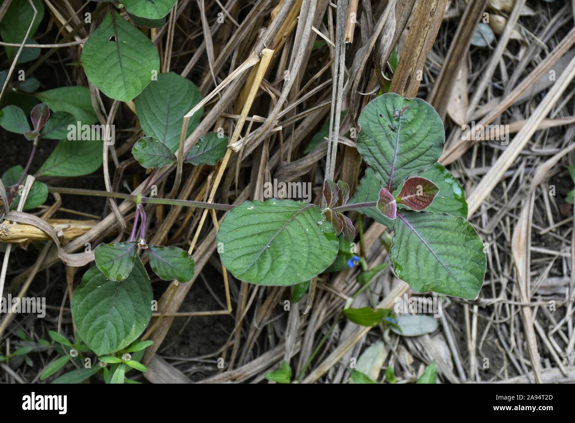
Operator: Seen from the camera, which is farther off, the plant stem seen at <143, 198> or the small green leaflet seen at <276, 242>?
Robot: plant stem
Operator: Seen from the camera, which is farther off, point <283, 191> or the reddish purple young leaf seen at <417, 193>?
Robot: point <283, 191>
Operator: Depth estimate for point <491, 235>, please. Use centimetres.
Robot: 47.8
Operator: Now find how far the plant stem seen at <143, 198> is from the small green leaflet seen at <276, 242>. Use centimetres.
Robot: 9.7
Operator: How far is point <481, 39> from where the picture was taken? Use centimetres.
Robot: 47.9
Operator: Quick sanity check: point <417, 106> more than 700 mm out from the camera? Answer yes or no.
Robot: no
